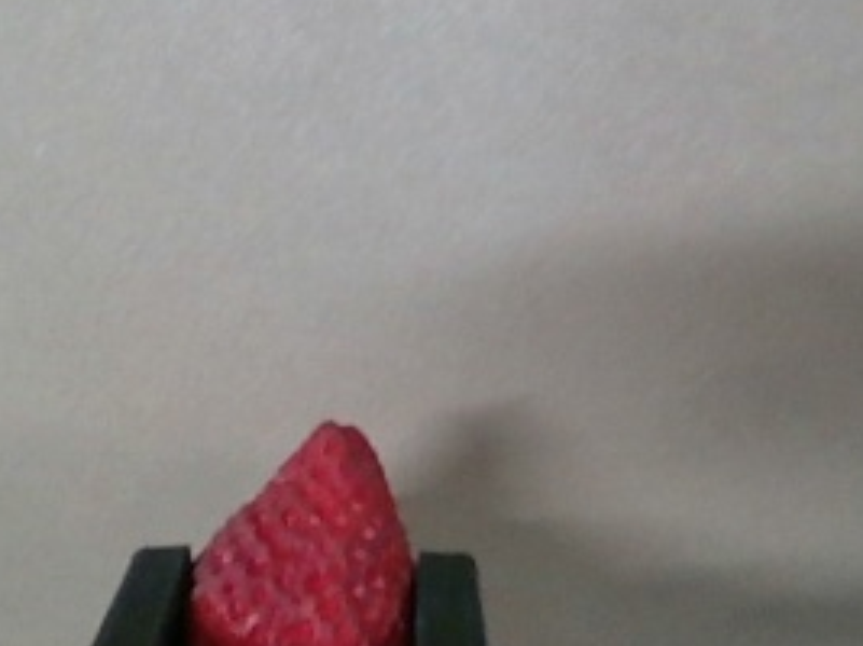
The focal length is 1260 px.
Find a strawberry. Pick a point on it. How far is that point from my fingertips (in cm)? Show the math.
Where the fingertips would meet: at (310, 628), depth ≈ 16.4 cm
Strawberry: at (302, 595), depth ≈ 13.8 cm
Forward = object depth − fingertip depth = 13.8 − 16.4 = -2.6 cm
Right of the fingertips ≈ 0.1 cm
Down from the fingertips ≈ -1.3 cm
Distance = √(forward² + right² + down²) = √((-2.6)² + 0.1² + (-1.3)²) = 2.9 cm
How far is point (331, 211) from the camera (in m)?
0.193
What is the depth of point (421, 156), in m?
0.189
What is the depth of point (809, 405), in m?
0.176
